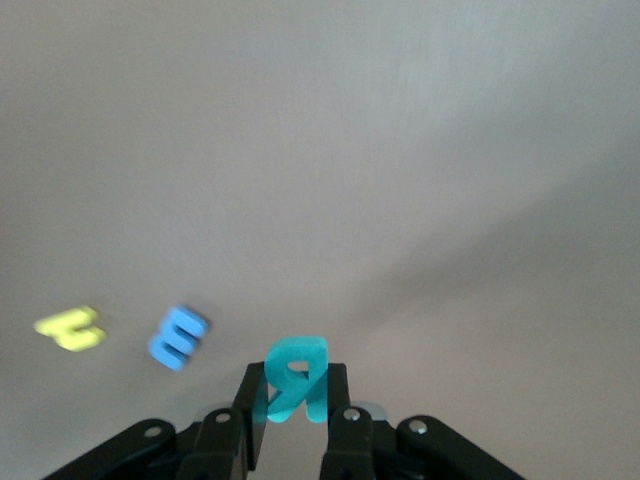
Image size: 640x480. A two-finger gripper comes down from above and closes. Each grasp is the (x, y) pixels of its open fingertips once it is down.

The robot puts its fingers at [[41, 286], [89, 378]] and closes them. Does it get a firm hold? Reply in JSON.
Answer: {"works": true}

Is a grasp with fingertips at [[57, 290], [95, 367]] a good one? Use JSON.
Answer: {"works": true}

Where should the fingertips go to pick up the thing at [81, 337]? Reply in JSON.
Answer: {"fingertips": [[58, 299], [88, 361]]}

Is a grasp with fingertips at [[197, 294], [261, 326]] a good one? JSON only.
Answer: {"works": false, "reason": "misses"}

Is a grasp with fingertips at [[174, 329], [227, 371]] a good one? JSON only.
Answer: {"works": false, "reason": "finger_hits_object"}

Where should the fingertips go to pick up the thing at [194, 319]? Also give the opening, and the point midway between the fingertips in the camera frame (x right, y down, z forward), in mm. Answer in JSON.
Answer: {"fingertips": [[149, 317], [209, 355]], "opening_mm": 46, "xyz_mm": [-93, 62, 251]}

